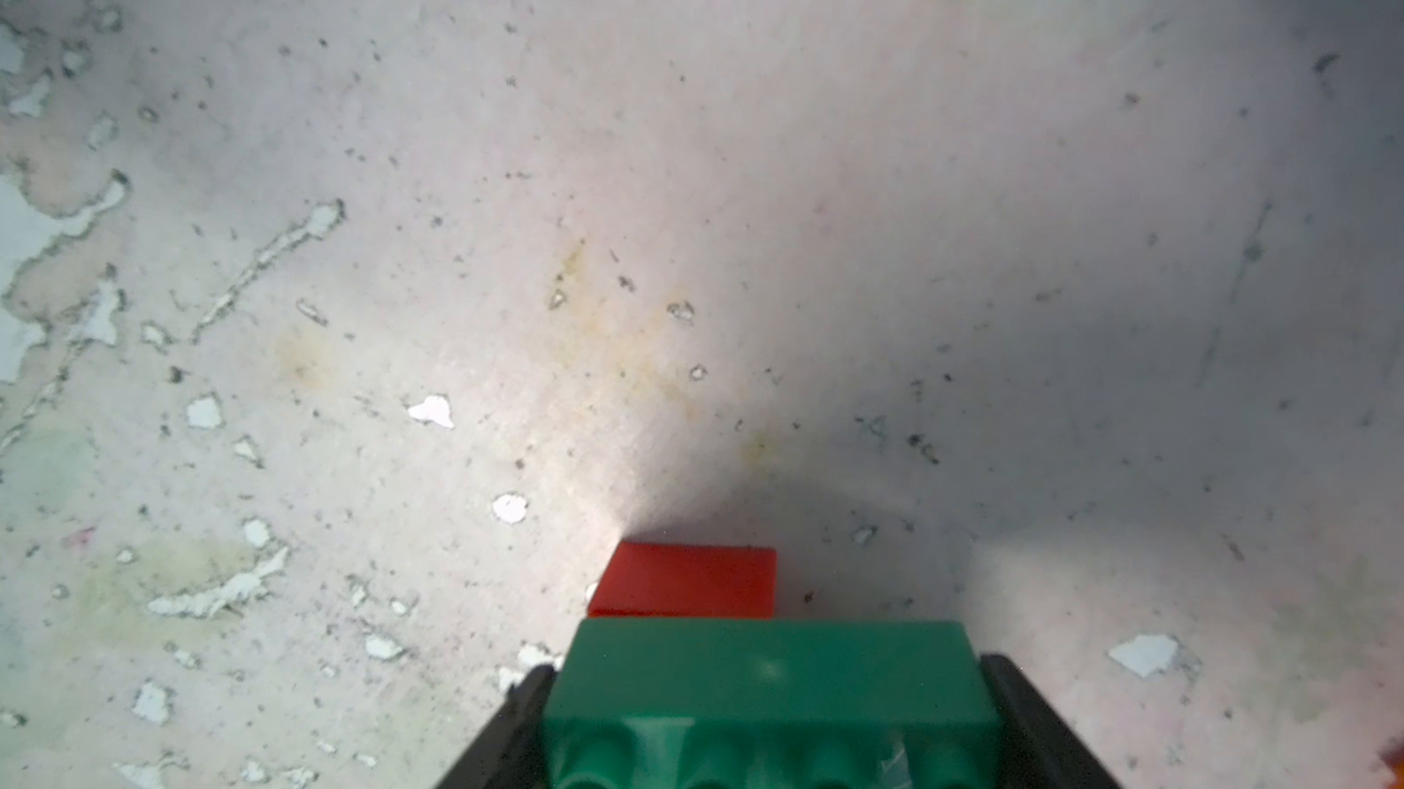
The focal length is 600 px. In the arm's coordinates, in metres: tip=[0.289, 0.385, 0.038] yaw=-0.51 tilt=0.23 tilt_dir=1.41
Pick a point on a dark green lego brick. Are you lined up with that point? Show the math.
Dark green lego brick: at (732, 736)
Where the gripper would land: (757, 681)
Error right in the image: about -0.003 m
Error up in the image: about 0.007 m (as if seen from straight overhead; perspective puts the point's pixel below the landing spot)
Image right, in the arm's axes = (cos(yaw), sin(yaw)) = (cos(-0.51), sin(-0.51)) = (0.873, -0.488)
Image up, in the arm's axes = (-sin(yaw), cos(yaw)) = (0.488, 0.873)
Move = error right * image right + error up * image up = -0.003 * (0.873, -0.488) + 0.007 * (0.488, 0.873) = (0.001, 0.008) m
Target = tip + move = (0.289, 0.385) + (0.001, 0.008) = (0.290, 0.393) m
Length of the move = sqrt(0.001^2 + 0.008^2) = 0.008 m
Lined up (within 0.02 m)? 0.008 < 0.02, so yes
